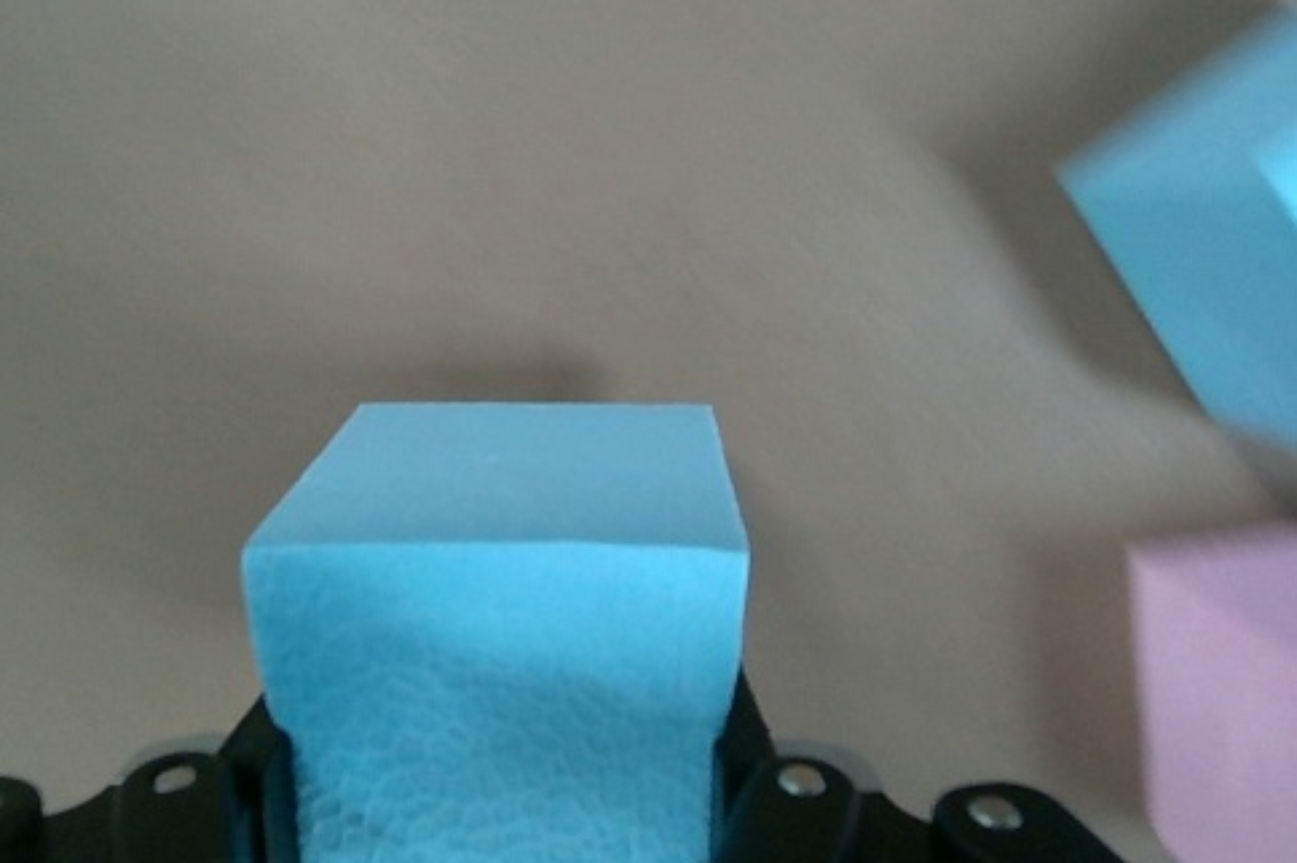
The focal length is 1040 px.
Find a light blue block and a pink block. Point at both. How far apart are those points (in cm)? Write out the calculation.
Light blue block: pixel (499, 588), depth ≈ 11.6 cm
Pink block: pixel (1279, 639), depth ≈ 17.7 cm
Gap in the image plane ≈ 13.2 cm
Depth gap = 17.7 - 11.6 = 6.1 cm
Distance = √(gap in the image plane² + depth gap²) = √(13.2² + 6.1²) = 14.5 cm
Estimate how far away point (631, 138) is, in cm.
20.2
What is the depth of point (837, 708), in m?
0.22
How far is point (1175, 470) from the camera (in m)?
0.21
